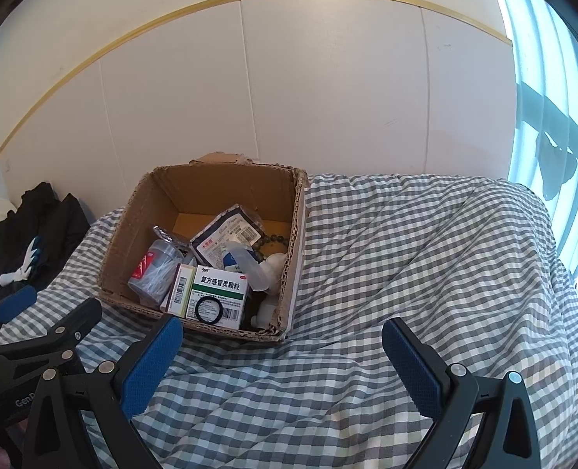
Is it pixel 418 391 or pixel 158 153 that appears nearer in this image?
pixel 418 391

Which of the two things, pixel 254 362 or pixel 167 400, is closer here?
pixel 167 400

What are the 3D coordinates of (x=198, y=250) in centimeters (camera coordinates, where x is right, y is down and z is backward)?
(-15.6, 2.6, -39.1)

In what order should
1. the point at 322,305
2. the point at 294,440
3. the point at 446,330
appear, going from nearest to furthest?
the point at 294,440, the point at 446,330, the point at 322,305

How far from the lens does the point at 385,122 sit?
1.537 feet

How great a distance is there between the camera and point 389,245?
1.317ft

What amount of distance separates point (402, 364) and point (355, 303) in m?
0.289

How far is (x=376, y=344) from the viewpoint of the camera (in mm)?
278

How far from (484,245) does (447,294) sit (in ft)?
0.406

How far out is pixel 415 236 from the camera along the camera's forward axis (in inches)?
15.78

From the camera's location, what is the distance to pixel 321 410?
0.193 m

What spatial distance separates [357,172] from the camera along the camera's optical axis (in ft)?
1.795

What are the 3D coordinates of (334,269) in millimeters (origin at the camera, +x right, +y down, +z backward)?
(80, 61, -408)

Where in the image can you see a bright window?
(556, 123)

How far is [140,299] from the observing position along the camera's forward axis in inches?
12.62

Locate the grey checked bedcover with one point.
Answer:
(420, 259)

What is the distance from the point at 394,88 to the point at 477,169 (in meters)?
0.344

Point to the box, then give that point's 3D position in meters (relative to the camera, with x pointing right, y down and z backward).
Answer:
(206, 189), at (-0.144, -0.080, -0.399)

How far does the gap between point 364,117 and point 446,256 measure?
33.6cm

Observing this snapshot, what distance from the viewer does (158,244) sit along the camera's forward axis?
0.339 metres
